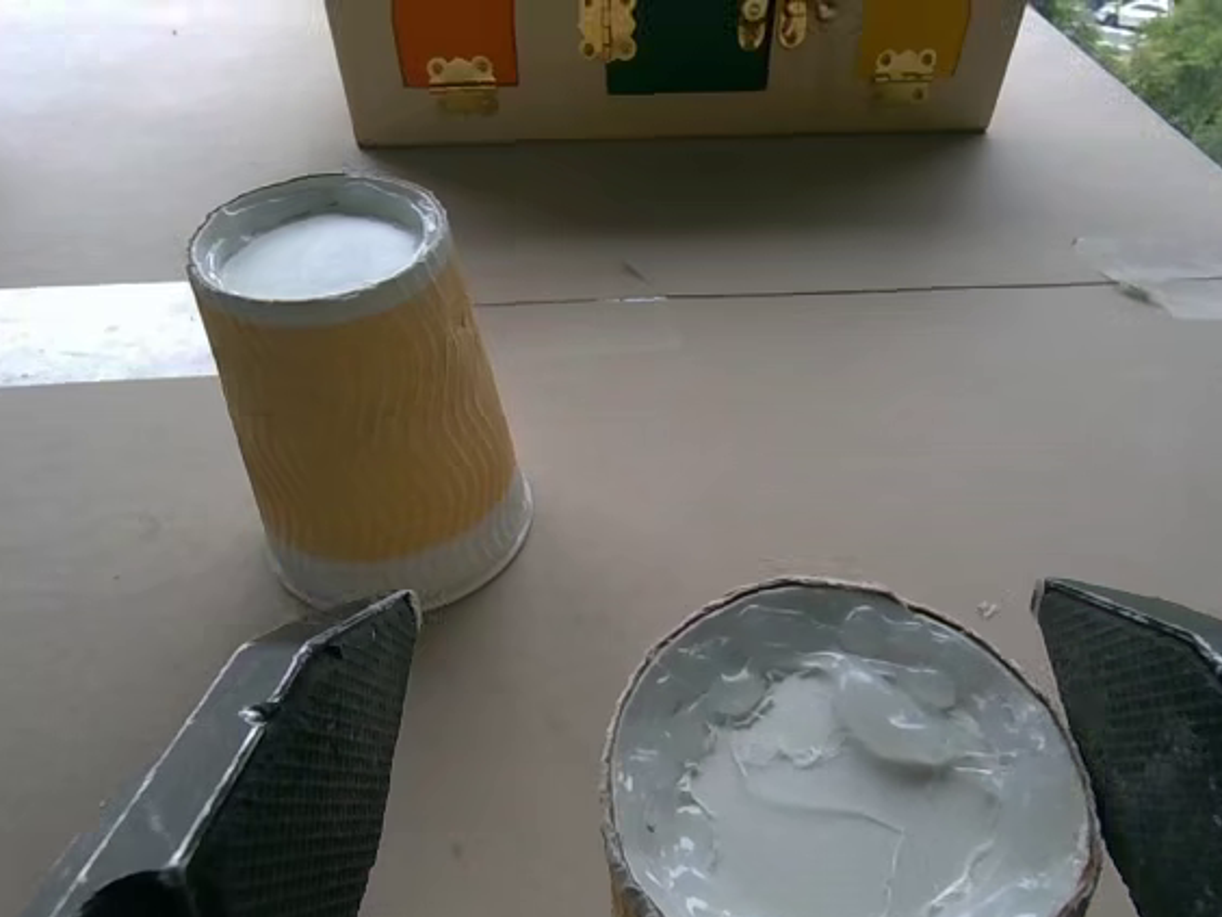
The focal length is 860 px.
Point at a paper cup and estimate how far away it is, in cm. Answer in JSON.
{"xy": [358, 384], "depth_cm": 18.1}
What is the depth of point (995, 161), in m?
0.380
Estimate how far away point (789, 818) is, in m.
0.091
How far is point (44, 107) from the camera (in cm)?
41.8
